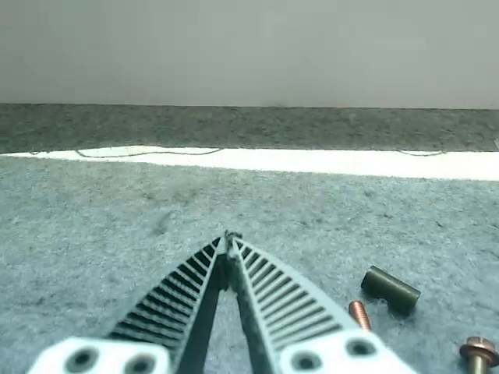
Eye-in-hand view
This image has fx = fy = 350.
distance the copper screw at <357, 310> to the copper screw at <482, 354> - 7 cm.
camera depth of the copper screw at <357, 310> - 23 cm.
